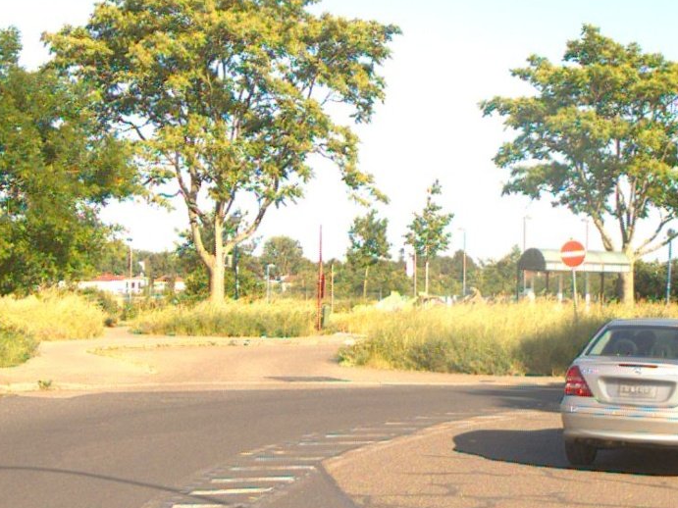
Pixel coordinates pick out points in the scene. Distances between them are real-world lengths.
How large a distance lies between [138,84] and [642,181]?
21.8 m

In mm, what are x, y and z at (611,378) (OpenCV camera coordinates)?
(2447, 1063, 14293)

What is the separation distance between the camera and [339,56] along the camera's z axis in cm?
5728

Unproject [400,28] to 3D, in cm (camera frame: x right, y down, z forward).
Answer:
(203, -706, 5248)

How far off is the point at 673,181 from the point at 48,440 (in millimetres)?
56708

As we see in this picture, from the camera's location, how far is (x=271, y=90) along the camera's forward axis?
56.8 metres

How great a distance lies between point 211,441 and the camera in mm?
16561

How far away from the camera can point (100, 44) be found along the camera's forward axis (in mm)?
52189

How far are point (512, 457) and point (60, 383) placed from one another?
11693 millimetres

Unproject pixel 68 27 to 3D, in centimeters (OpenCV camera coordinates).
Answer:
(-928, -737, 5420)

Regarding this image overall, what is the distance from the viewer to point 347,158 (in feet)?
178

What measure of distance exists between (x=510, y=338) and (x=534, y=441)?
16972mm

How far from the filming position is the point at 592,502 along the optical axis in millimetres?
12454

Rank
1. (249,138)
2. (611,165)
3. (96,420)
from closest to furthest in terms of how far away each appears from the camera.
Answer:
(96,420) → (249,138) → (611,165)

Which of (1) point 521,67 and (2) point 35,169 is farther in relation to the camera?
(1) point 521,67

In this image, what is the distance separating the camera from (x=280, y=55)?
54740mm

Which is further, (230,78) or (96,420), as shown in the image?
(230,78)

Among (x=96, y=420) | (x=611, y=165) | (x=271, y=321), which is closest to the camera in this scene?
(x=96, y=420)

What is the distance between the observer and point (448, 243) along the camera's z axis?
5970 centimetres

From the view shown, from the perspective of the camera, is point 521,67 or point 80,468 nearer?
point 80,468

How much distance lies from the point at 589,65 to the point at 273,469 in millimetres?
49960

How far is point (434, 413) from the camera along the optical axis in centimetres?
2062

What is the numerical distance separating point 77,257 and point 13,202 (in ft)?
5.53
